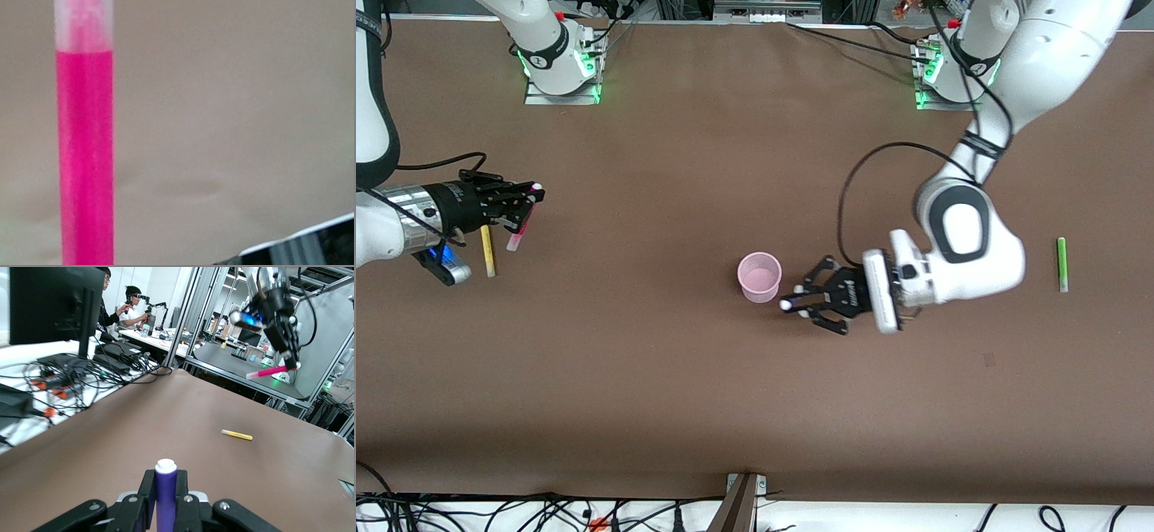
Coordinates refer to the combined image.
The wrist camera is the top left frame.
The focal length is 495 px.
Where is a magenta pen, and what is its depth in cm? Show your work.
Location: (84, 147)
Edges: (58, 137), (114, 137)
Size in the image = 114 − 58 = 56 px
Physical size ≈ 1.5 cm
Depth = focal length × physical size ÷ size in the image = 495 × 1.5 ÷ 56 = 13.3 cm
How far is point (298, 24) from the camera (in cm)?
49.5
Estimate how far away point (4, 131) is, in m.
0.613
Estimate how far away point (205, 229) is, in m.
0.840
